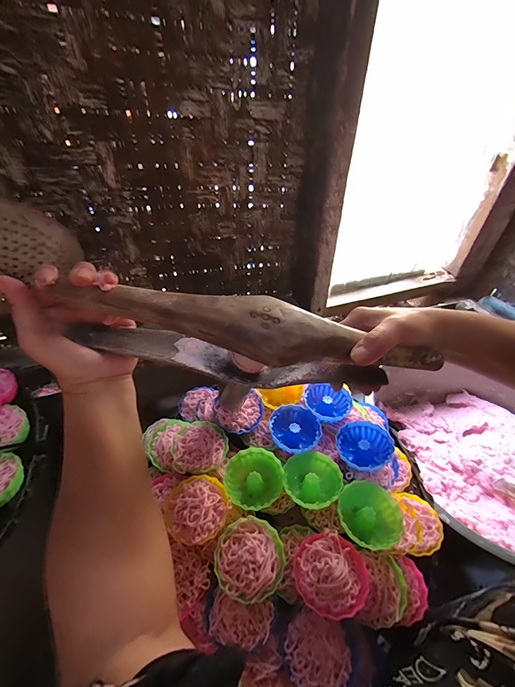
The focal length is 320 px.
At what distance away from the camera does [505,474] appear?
55.6 cm

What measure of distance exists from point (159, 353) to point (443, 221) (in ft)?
3.232

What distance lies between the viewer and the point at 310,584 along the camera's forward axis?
264mm

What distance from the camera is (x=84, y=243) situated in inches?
22.24

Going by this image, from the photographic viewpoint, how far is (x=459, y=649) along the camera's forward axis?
0.254 m

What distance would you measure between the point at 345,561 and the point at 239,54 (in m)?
0.651

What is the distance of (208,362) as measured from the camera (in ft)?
0.951

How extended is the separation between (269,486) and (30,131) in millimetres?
568

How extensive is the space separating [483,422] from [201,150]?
2.466ft

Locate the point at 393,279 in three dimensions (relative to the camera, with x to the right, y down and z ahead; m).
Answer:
(0.358, -0.169, 0.836)

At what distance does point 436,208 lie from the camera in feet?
3.075

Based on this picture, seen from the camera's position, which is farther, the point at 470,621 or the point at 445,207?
the point at 445,207

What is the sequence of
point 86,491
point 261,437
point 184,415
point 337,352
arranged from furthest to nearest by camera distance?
1. point 184,415
2. point 261,437
3. point 337,352
4. point 86,491

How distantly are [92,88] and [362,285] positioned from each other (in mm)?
663

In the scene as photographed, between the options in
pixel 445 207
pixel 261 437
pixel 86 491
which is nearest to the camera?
pixel 86 491

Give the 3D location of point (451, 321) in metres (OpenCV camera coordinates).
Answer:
(0.180, -0.020, 0.294)

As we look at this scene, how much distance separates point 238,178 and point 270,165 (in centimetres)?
6.3

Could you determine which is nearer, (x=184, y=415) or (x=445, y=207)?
(x=184, y=415)

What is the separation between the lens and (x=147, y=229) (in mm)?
597

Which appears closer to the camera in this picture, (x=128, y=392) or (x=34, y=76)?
(x=128, y=392)

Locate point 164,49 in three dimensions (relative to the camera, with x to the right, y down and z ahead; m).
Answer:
(-0.128, -0.405, 0.436)

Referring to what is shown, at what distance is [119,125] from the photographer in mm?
476

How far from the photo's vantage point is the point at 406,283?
843 mm
